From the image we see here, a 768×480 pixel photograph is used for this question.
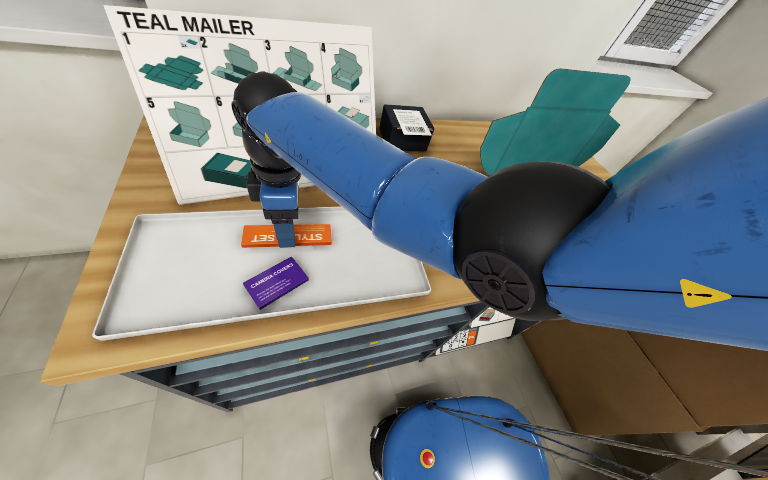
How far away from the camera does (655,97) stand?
147.9cm

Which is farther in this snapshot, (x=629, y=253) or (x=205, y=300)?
(x=205, y=300)

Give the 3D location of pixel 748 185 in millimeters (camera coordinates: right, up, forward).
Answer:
(105, 16, 79)

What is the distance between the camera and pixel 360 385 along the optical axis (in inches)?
46.95

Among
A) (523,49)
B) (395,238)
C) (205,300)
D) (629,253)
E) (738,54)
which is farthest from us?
(738,54)

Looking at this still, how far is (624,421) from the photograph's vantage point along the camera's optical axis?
1.026m

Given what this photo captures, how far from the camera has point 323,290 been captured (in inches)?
18.83

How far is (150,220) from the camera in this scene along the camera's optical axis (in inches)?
19.54

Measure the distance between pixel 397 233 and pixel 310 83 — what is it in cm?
48.5

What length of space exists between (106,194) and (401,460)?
4.877 feet

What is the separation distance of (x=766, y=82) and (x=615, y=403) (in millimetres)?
1741

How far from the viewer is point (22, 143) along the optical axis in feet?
2.927

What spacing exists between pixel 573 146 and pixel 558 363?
3.526 ft

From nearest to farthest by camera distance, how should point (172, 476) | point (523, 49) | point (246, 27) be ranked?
point (246, 27) < point (523, 49) < point (172, 476)

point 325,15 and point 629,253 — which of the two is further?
point 325,15

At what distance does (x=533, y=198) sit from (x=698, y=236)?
2.29 inches

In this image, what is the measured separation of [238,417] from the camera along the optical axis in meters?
1.051

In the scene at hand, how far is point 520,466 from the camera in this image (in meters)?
0.896

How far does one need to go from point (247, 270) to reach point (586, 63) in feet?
3.913

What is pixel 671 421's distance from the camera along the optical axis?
890 mm

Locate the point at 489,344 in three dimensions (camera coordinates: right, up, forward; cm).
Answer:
(54.4, -53.9, 141.3)

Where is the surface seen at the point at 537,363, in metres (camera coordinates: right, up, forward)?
(0.780, -0.628, 1.392)

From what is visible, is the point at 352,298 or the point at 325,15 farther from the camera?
the point at 325,15
